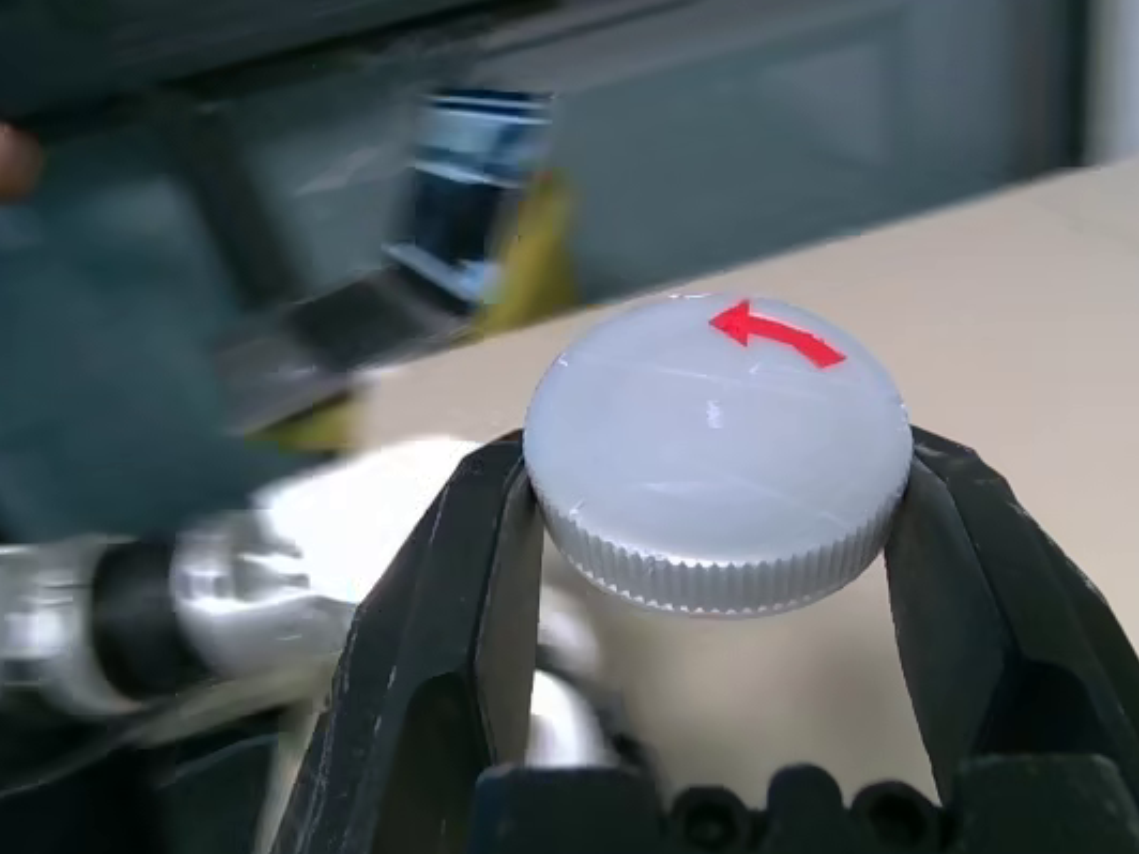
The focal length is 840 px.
> For a 9.7 centimeters opening, is the round grey cap at <718, 450> narrow enough? Yes or no?
yes
> the depth at the round grey cap at <718, 450>?
10.9 centimeters
